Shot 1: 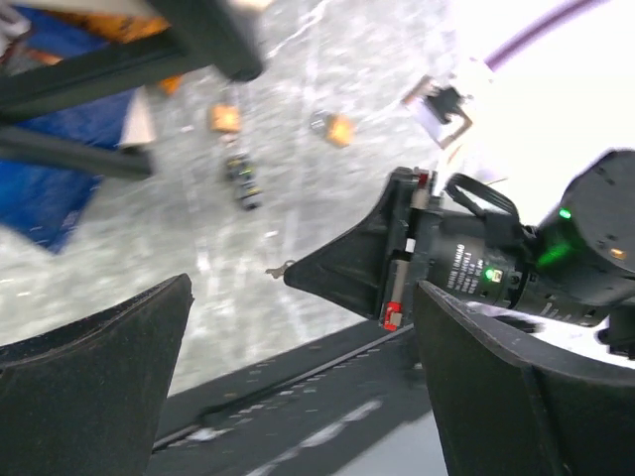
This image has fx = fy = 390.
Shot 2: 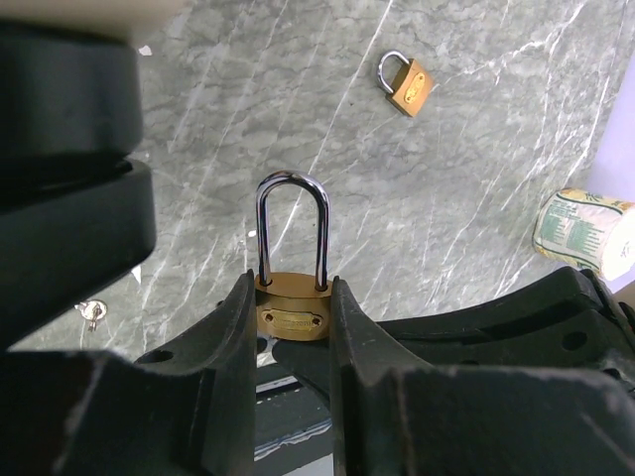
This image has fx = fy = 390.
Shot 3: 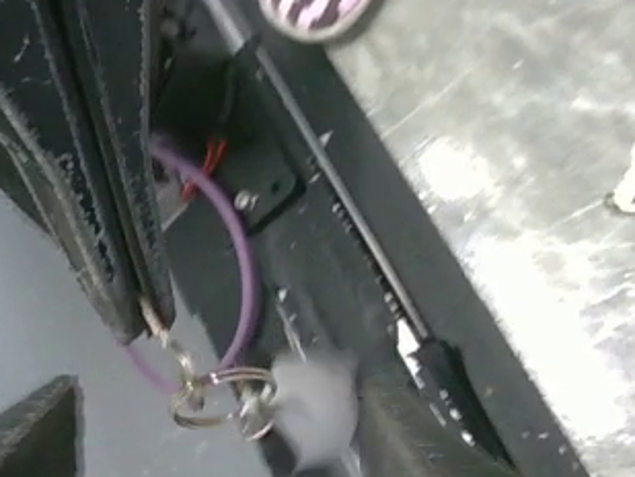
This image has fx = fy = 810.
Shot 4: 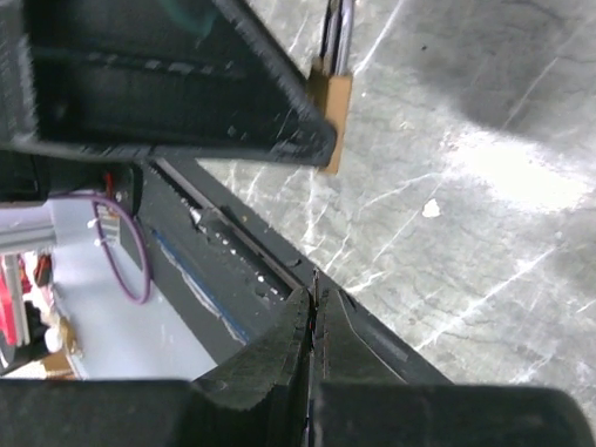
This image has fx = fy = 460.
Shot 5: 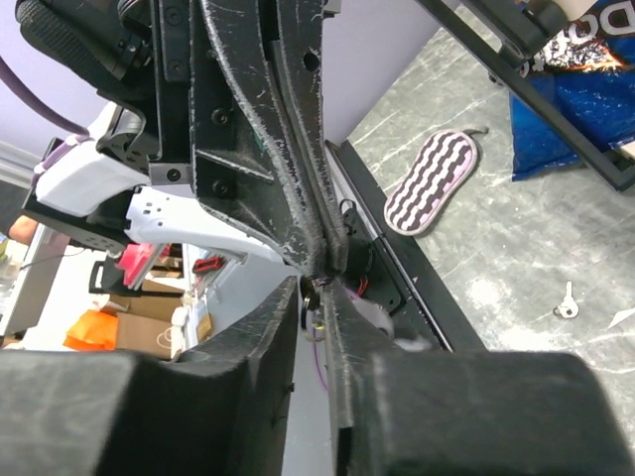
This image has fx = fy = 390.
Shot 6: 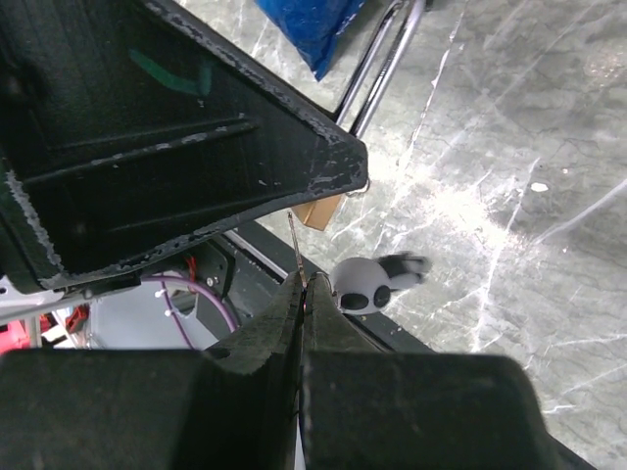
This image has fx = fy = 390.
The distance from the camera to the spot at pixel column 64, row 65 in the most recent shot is 0.07m.
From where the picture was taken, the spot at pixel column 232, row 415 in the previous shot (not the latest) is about 0.05m away.
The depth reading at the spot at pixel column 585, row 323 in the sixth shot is 0.21m.
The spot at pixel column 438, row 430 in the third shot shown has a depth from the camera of 0.11m.
